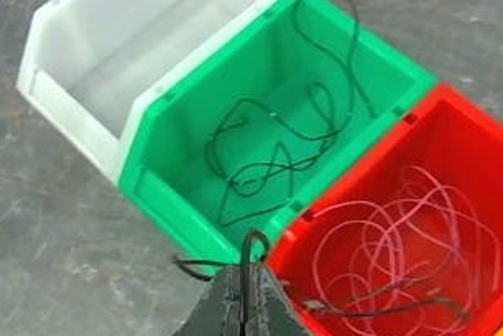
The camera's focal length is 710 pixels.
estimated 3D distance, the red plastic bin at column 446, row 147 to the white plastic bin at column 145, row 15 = 260 millimetres.
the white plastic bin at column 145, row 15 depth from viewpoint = 563 millimetres.
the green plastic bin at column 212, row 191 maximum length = 184 millimetres.
